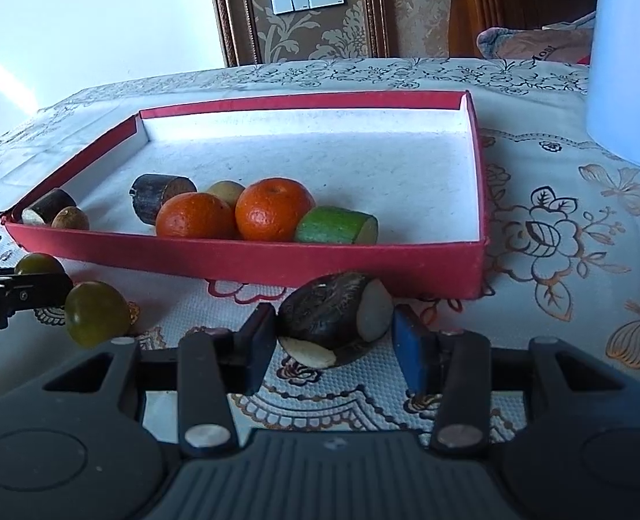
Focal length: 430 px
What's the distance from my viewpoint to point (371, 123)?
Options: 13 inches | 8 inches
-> 13 inches
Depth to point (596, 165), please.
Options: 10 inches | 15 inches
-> 10 inches
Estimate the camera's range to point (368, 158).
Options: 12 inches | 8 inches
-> 12 inches
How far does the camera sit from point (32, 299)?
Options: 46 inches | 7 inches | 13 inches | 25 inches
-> 7 inches
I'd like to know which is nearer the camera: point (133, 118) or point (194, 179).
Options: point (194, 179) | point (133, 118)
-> point (194, 179)
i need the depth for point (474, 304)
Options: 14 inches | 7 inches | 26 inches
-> 7 inches
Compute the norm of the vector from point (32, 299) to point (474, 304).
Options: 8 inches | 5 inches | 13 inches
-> 8 inches
